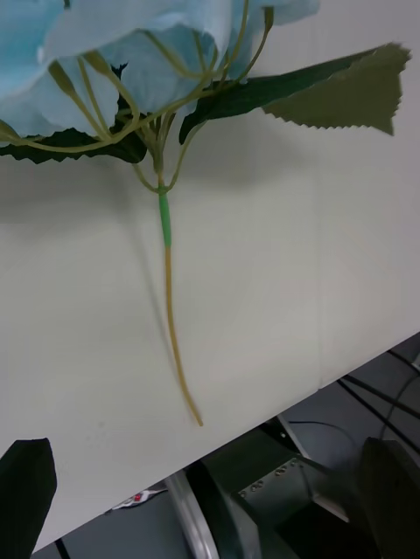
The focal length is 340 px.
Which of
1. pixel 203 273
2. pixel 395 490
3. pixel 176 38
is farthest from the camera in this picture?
pixel 203 273

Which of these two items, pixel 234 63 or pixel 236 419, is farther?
pixel 236 419

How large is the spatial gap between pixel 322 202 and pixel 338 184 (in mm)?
18

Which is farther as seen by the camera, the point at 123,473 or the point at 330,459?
the point at 330,459

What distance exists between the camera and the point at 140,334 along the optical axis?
211 mm

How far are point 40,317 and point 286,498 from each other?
0.379 metres

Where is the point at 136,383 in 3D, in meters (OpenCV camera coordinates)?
(-0.046, 0.067, 0.220)

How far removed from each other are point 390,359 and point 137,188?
72.71 inches

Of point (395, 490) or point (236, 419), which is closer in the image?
point (395, 490)

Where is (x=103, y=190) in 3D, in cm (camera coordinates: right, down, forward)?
(-5.4, -4.6, 17.6)

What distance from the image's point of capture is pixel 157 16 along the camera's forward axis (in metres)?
0.092

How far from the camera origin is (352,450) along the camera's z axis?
177.6 centimetres

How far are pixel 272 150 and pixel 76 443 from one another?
22.1cm

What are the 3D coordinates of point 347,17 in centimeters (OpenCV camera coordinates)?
(8.8, -16.5, 21.3)

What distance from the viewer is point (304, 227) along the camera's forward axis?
247mm

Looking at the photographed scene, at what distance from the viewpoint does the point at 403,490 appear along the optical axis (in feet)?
0.272

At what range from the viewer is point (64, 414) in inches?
7.99

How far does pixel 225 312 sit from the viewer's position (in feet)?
0.775

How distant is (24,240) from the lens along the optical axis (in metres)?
0.166

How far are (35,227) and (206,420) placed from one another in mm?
182

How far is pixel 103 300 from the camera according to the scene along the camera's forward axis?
19.3 centimetres

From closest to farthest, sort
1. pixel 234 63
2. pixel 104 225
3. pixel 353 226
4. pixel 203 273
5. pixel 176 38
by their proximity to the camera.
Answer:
1. pixel 176 38
2. pixel 234 63
3. pixel 104 225
4. pixel 203 273
5. pixel 353 226

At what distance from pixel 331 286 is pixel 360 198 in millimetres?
72
